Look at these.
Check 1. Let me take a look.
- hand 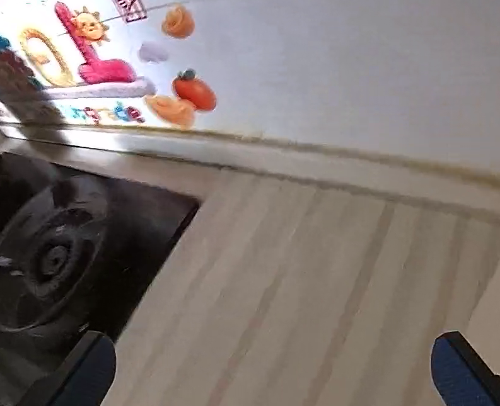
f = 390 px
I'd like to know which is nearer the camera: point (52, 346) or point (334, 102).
Point (334, 102).
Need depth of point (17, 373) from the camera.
38.4 cm.
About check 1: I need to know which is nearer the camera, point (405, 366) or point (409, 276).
Point (405, 366).
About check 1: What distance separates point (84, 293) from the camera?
39.5 cm.
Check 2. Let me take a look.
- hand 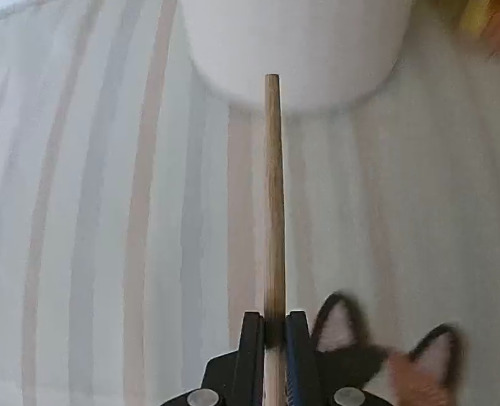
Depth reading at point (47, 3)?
29.2 cm.
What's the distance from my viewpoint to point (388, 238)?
20.8 cm.
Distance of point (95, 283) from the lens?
22.5 cm.
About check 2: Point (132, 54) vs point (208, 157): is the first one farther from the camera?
Yep.
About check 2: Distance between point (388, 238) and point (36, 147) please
27.7 cm.
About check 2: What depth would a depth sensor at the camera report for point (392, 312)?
19.0 cm.
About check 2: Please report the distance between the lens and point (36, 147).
28.7 cm.
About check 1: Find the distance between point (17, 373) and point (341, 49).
49.9 cm.
